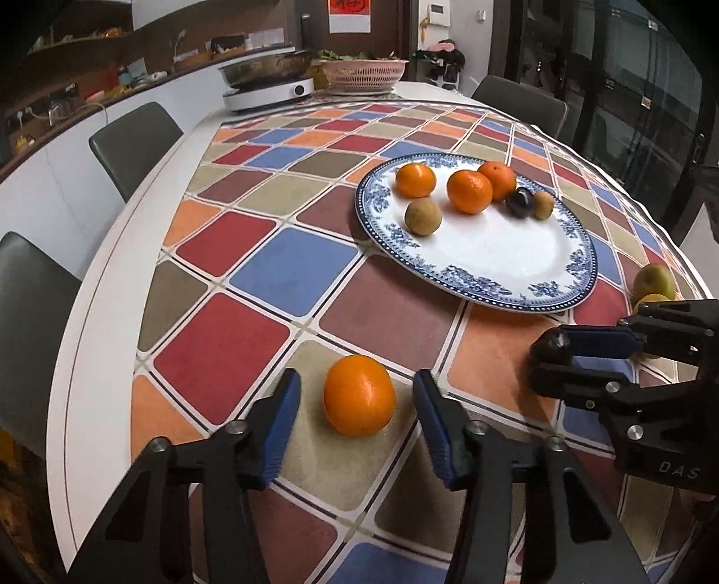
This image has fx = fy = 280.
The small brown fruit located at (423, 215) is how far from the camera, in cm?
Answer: Roughly 17.9 centimeters.
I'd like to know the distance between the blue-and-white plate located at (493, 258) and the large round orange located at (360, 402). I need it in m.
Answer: Around 0.143 meters, point to point.
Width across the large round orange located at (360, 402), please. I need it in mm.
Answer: About 29 millimeters, judging by the image.
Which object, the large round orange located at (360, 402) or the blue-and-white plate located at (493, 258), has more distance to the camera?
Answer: It's the blue-and-white plate.
